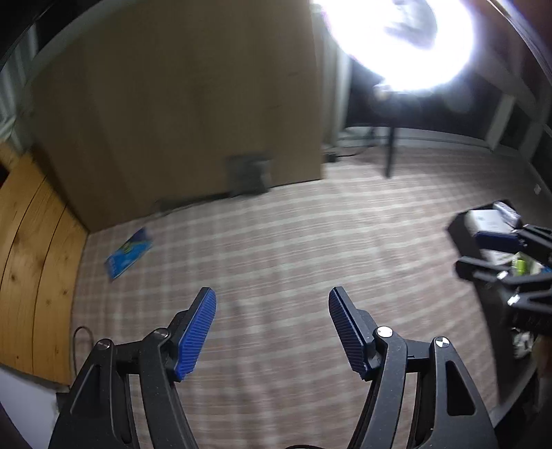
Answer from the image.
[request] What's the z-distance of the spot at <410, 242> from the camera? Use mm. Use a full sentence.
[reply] The spot at <410, 242> sits 307 mm from the camera.
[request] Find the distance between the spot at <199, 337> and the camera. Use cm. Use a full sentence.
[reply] The camera sees the spot at <199, 337> at a depth of 8.6 cm.
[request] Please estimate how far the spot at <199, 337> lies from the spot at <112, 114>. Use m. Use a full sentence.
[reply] The spot at <112, 114> lies at a distance from the spot at <199, 337> of about 0.351 m.
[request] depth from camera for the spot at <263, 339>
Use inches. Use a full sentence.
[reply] The spot at <263, 339> lies at roughly 9.6 in from the camera.
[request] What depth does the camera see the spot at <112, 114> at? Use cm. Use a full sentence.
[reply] The distance between the lens and the spot at <112, 114> is 22.2 cm.
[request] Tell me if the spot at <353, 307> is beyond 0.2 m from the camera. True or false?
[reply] false
